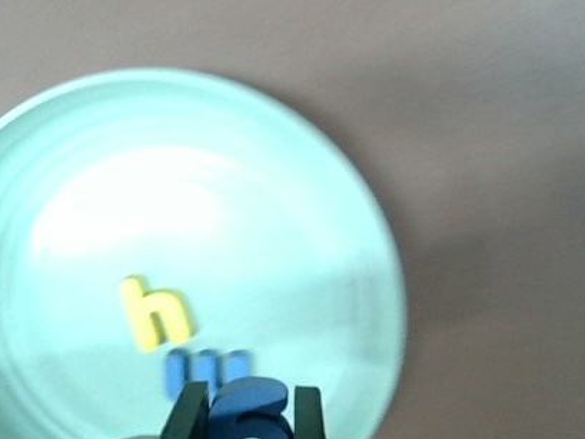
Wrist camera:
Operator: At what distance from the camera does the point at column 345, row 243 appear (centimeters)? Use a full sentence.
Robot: Looking through the camera, the point at column 345, row 243 is about 22.7 cm away.
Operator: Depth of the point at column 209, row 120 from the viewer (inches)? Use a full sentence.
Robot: From the lens, the point at column 209, row 120 is about 8.7 in away.
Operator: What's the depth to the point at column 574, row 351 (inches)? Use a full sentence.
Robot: The point at column 574, row 351 is at a depth of 9.7 in.
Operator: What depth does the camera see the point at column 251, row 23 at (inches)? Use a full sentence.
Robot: The point at column 251, row 23 has a depth from the camera of 9.0 in.
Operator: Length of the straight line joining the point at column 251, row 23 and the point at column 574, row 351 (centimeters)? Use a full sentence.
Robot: The point at column 251, row 23 and the point at column 574, row 351 sit about 20.0 cm from each other.
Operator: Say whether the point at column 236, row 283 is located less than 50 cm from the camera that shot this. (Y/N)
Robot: Y
